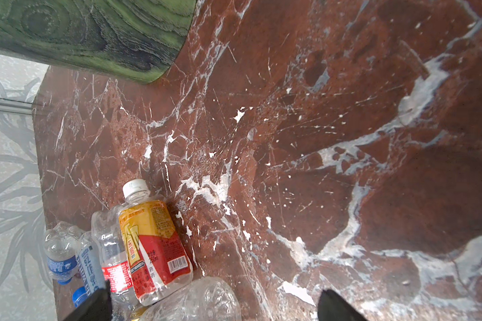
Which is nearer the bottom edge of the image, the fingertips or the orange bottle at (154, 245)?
The fingertips.
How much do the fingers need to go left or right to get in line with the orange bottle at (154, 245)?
Left 6.0 cm.
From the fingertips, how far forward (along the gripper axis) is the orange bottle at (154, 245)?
12.5 cm.
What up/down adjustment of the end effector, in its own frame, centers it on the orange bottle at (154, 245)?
Down 9.1 cm.
